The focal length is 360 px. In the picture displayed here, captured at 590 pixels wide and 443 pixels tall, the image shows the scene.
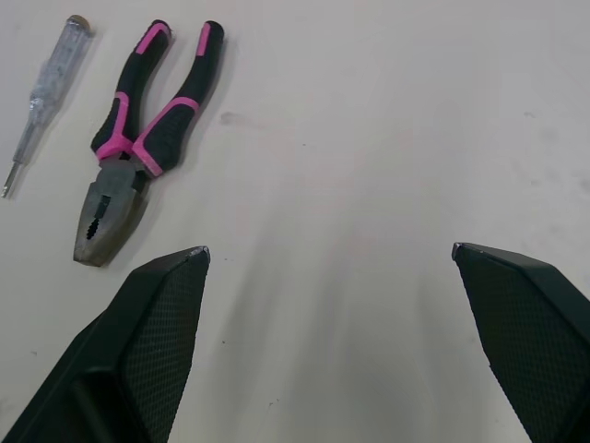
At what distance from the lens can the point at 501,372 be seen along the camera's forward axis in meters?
0.081

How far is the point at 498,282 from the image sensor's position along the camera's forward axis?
82 mm

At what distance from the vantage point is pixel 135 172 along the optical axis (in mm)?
178

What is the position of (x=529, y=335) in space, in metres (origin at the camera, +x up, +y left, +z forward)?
(-0.022, -0.046, 0.070)

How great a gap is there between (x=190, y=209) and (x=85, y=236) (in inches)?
1.93

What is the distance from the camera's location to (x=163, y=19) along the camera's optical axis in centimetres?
24.5

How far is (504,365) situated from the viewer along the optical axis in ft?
0.259

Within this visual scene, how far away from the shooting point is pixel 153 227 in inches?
7.00

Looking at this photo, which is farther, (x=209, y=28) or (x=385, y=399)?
(x=209, y=28)

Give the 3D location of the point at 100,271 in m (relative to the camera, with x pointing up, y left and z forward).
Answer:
(-0.024, 0.094, 0.172)

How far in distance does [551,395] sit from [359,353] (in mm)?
81

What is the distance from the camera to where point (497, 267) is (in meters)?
0.082

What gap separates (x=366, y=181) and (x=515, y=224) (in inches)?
2.60

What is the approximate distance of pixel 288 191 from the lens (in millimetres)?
172

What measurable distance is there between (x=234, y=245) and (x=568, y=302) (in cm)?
12.8

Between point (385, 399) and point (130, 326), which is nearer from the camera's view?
point (130, 326)

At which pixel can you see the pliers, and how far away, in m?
[139,156], 0.177 m

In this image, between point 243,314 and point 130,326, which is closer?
point 130,326
